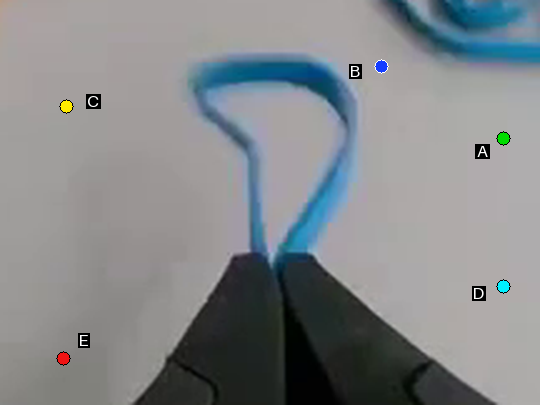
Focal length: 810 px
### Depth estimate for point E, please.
179 millimeters

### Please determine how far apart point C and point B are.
83 millimeters

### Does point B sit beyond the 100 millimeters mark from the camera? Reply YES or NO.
YES

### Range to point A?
215 millimeters

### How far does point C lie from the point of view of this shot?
199 millimeters

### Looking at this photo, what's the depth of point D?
202 millimeters

